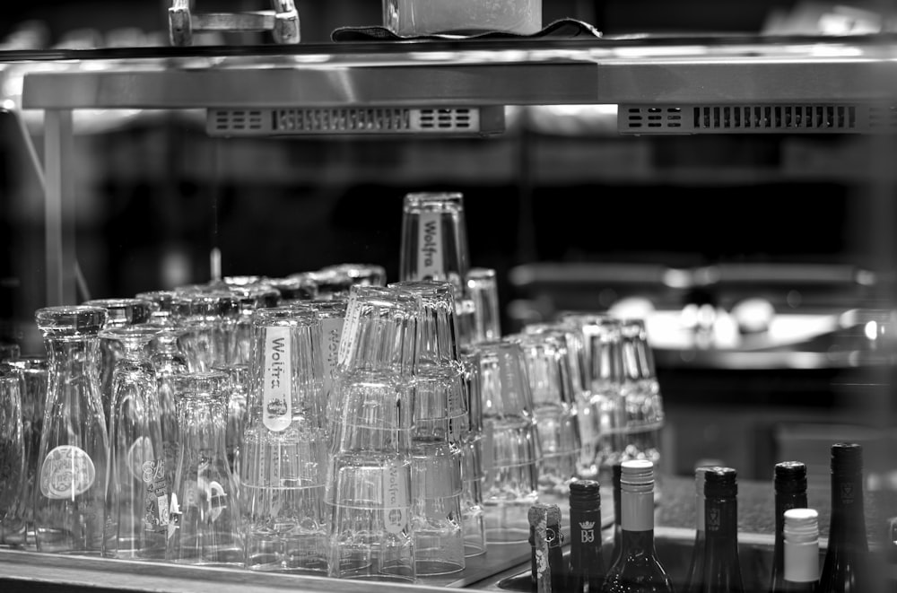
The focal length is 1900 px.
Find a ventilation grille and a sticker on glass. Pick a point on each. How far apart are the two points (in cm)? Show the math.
Ventilation grille: at (352, 120), depth ≈ 207.6 cm
Sticker on glass: at (277, 379), depth ≈ 186.9 cm
Difference in the image plane ≈ 28.1 cm
Depth difference = 207.6 − 186.9 = 20.7 cm
Total distance = √(difference in the image plane² + depth difference²) = √(28.1² + 20.7²) = 34.9 cm
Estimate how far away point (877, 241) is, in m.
1.484
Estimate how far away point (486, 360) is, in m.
2.063
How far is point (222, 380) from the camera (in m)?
1.911
